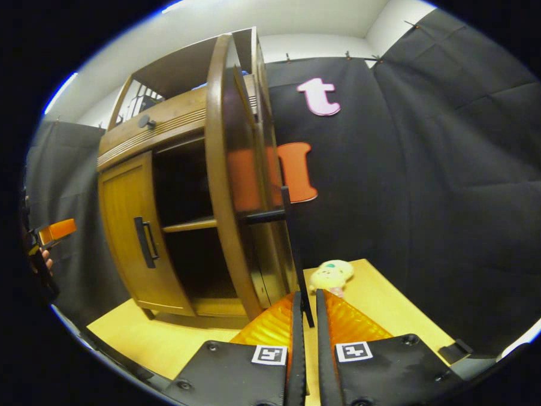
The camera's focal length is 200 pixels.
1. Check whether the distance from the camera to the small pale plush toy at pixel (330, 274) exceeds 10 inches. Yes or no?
yes
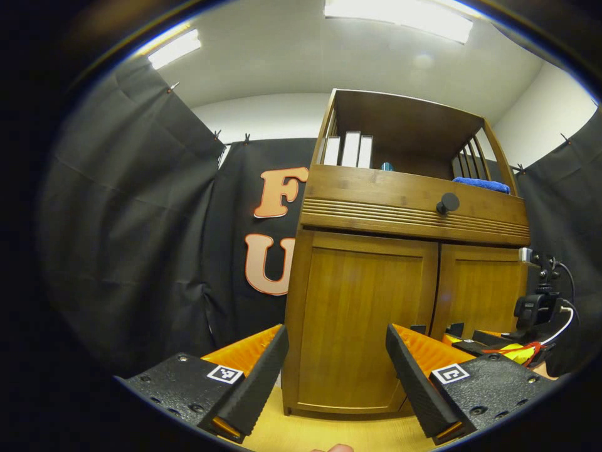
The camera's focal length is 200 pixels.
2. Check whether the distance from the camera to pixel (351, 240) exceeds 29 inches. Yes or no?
no
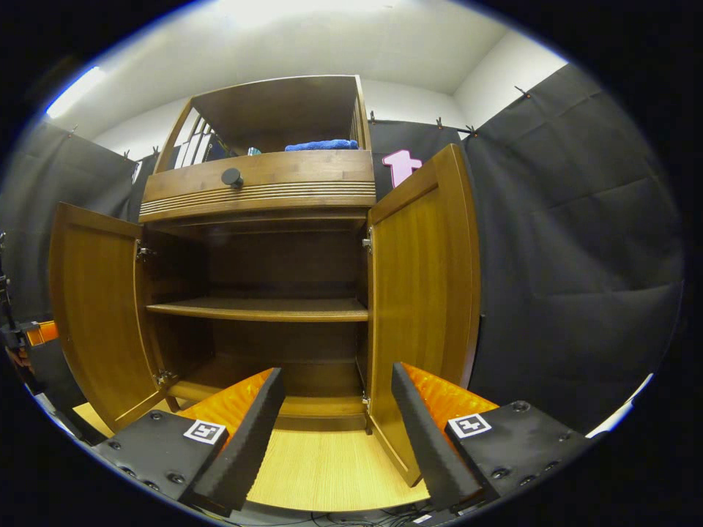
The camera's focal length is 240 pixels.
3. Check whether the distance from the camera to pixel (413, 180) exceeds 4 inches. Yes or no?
yes
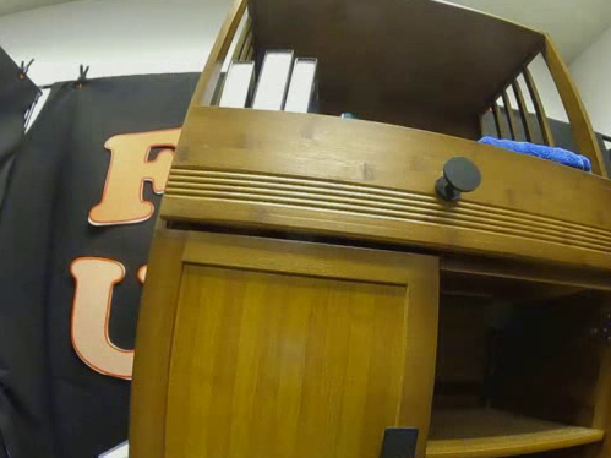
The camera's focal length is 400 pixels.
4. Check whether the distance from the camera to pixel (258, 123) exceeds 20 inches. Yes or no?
no
